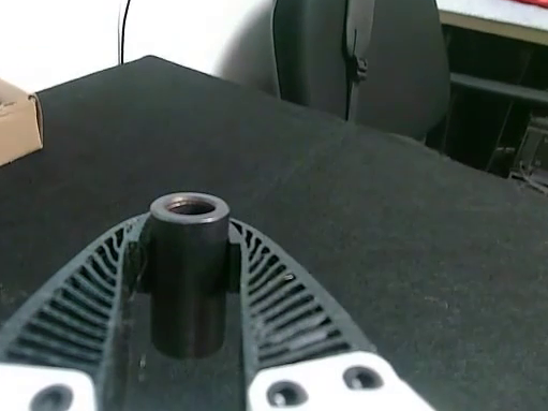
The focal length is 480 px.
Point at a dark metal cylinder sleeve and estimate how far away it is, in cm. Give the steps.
Location: (188, 222)
Edges: (152, 275), (225, 275)
Size in the image = 225 - 152 = 73 px
Actual size ≈ 1.9 cm
Depth = focal length * actual size / size in the image = 480 * 1.9 / 73 = 12.5 cm
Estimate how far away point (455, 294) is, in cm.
29.3
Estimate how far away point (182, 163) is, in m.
0.416
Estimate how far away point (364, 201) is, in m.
0.373
